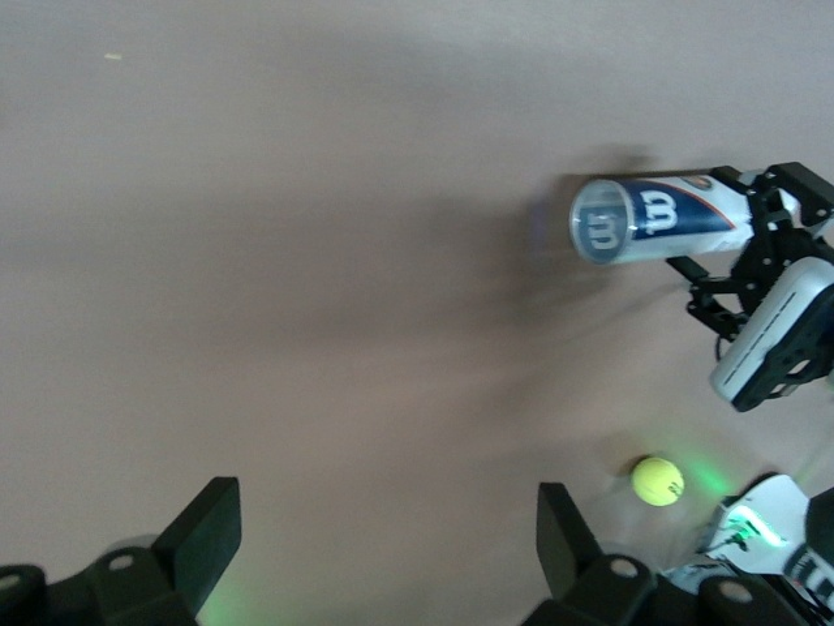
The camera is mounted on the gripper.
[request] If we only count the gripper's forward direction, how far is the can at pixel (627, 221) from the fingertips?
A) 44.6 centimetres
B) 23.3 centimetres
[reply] B
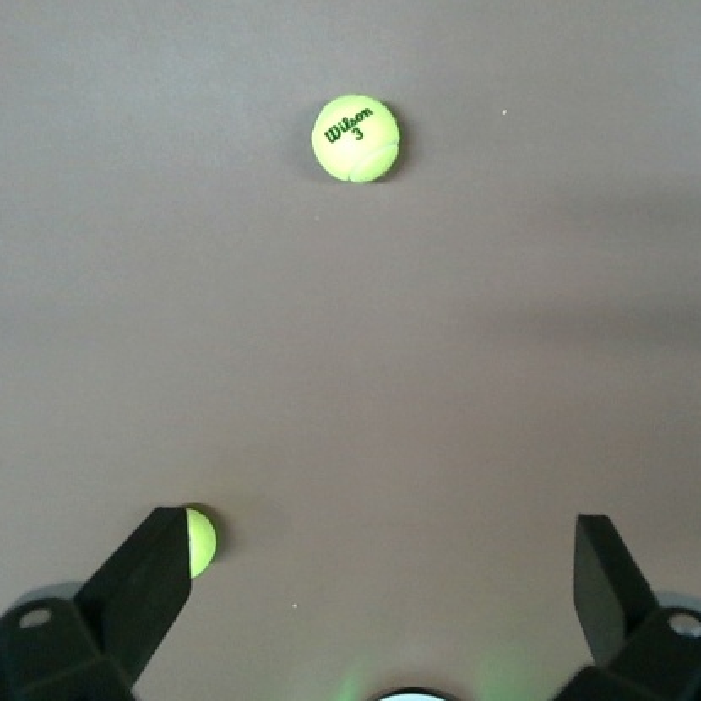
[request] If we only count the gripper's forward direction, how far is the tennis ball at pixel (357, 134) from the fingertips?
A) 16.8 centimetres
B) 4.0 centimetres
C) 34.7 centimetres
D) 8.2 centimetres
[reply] C
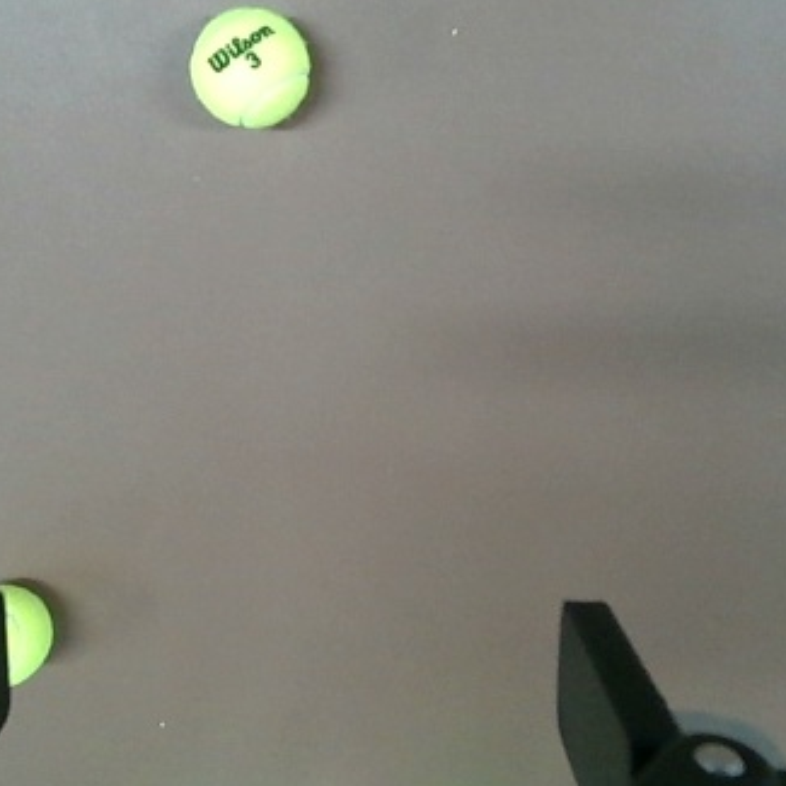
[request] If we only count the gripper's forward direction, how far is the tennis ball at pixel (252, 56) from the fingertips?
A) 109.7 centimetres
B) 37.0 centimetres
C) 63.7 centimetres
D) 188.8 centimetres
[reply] B
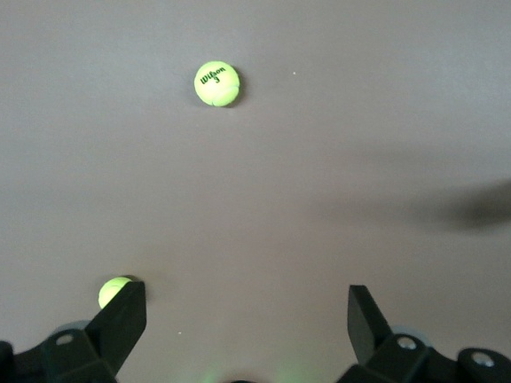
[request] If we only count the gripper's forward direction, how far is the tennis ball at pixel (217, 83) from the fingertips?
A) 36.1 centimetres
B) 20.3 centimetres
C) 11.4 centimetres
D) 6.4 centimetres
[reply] A
